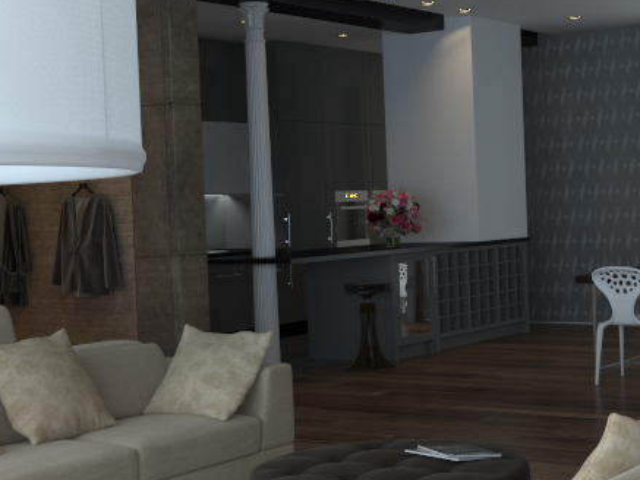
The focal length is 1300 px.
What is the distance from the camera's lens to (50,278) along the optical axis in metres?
9.66

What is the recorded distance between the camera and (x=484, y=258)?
12.0m

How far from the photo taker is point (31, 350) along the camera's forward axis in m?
5.64

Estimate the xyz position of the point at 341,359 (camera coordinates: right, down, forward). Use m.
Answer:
(0.19, 1.02, 11.12)

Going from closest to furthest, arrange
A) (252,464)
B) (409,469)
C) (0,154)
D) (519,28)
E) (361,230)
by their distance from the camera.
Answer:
1. (0,154)
2. (409,469)
3. (252,464)
4. (519,28)
5. (361,230)

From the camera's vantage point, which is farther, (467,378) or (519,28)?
(519,28)

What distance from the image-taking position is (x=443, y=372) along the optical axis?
9.96 m

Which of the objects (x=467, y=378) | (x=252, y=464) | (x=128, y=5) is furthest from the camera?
(x=467, y=378)

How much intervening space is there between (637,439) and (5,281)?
7339 mm

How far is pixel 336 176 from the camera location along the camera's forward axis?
545 inches

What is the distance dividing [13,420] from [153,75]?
3812mm

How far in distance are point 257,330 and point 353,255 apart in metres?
0.95

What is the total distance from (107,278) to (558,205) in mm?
5760

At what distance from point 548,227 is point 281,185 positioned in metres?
2.79

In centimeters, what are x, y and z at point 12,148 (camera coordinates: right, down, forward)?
(-17, -5, 73)

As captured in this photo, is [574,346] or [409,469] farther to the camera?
[574,346]

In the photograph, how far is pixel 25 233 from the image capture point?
386 inches

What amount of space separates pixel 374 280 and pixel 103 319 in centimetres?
250

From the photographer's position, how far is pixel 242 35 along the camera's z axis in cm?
1279

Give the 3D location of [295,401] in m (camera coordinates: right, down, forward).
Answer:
(-0.16, 1.10, 8.86)

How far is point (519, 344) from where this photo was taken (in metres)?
11.6

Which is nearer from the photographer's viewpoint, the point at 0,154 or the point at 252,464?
the point at 0,154

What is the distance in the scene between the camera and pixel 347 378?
9.90 meters
